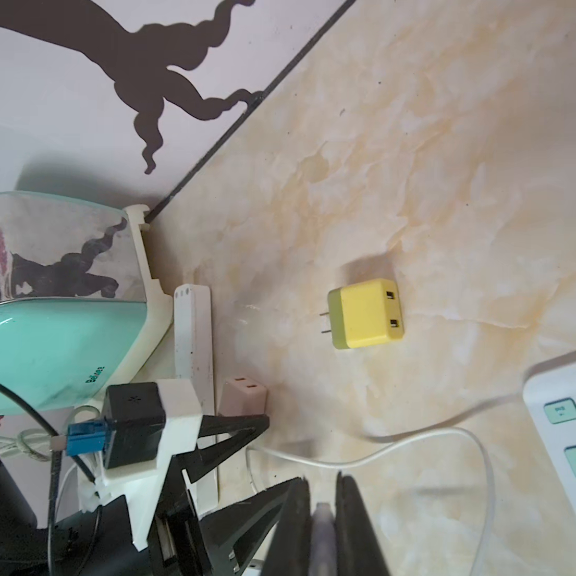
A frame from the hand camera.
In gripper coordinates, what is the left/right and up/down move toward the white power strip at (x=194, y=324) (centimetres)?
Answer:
13.8 to the left, then 10.4 down
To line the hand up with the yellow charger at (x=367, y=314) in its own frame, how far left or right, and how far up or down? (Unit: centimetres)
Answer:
3.2 to the right, then 2.8 down
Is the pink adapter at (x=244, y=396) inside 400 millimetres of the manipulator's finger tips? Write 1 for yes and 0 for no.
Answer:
1
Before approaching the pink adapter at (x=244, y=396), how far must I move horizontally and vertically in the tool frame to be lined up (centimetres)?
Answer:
7.1 to the left, then 13.4 down
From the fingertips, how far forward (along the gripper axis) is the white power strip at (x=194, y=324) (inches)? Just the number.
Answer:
10.5
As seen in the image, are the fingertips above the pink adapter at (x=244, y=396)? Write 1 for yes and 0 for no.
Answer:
0
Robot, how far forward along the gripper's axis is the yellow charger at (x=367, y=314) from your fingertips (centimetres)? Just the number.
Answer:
15.2
